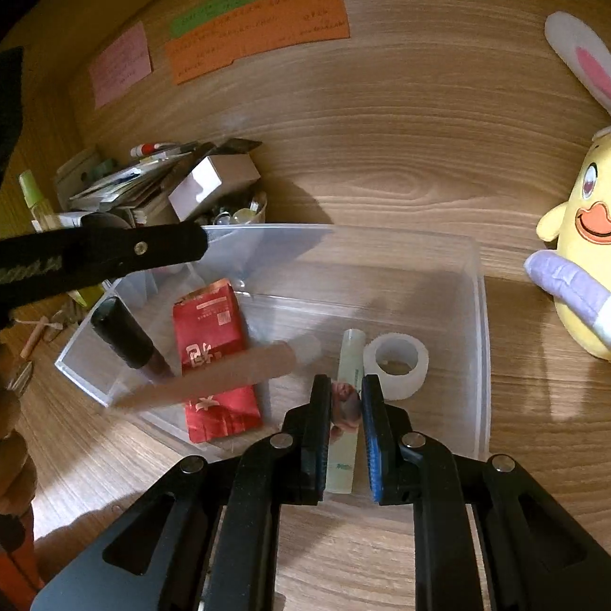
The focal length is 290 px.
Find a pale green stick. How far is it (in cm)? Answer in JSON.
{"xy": [350, 363], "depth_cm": 18.4}
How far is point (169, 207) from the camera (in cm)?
26.0
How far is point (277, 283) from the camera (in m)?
0.243
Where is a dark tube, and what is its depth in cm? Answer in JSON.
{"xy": [121, 337], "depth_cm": 14.0}
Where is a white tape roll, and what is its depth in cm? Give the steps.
Position in the image: (397, 360)
Edges: (377, 336), (418, 390)
Size in the image = √((418 − 377)² + (390 − 336)²) = 68 px
Physical size ≈ 4.1 cm
Depth = focal length × physical size / size in the image = 290 × 4.1 / 68 = 17.5 cm
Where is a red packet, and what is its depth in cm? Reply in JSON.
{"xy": [210, 340], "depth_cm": 20.7}
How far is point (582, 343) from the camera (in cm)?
15.6
